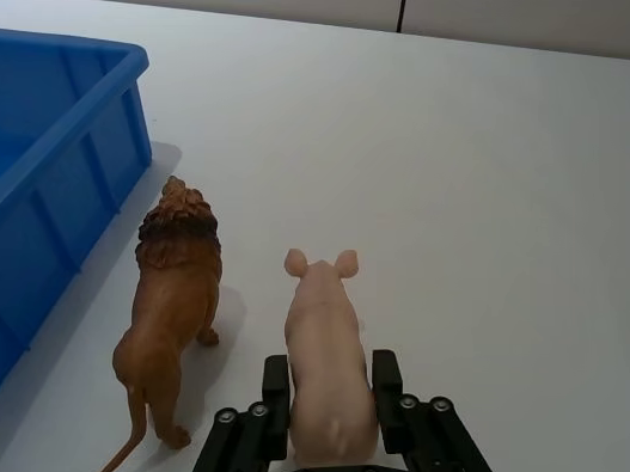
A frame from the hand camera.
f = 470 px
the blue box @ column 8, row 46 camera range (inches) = 11.0
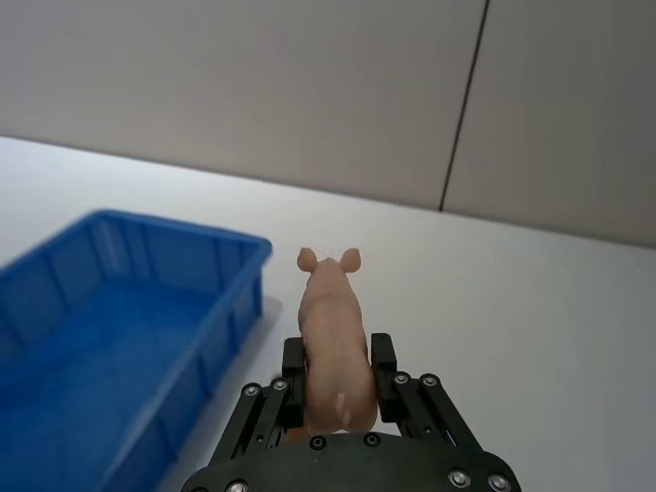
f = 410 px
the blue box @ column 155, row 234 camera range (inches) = 14.4
